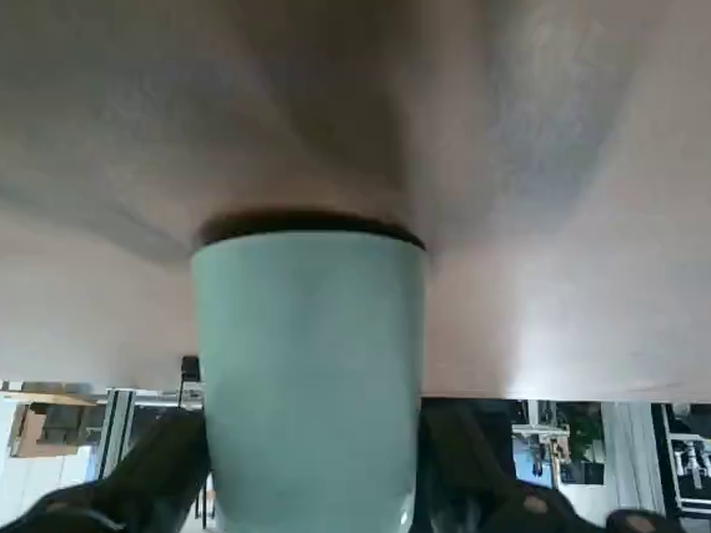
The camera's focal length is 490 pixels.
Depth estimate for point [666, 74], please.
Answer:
around 7.8 cm
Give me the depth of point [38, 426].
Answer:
around 304.7 cm
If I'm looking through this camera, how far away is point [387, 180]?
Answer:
around 11.0 cm
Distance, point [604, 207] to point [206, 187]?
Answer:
around 9.8 cm
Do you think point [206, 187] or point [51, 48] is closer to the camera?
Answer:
point [51, 48]
